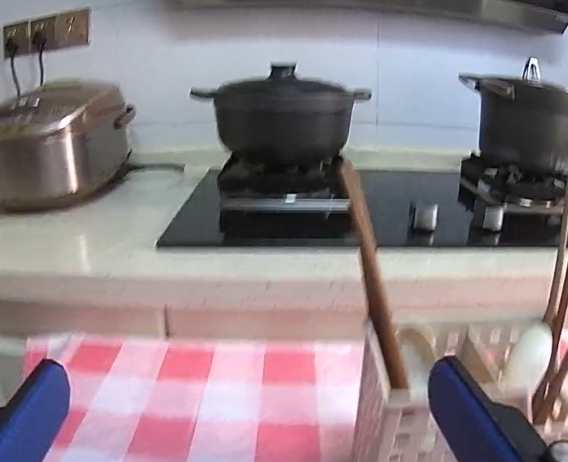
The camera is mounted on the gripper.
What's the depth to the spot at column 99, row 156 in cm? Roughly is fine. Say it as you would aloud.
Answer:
seventy-three centimetres
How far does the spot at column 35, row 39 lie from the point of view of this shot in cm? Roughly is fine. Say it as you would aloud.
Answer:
eighty-nine centimetres
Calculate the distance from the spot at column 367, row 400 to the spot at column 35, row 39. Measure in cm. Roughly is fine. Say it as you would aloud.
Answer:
one hundred nine centimetres
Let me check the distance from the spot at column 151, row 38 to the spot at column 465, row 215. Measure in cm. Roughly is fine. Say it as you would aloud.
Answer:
seventy-seven centimetres
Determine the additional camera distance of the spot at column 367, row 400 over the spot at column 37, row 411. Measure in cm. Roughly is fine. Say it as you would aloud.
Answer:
seventeen centimetres
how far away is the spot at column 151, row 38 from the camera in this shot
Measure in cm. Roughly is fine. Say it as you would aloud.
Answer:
ninety-two centimetres
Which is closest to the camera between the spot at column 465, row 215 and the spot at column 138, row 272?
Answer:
the spot at column 138, row 272
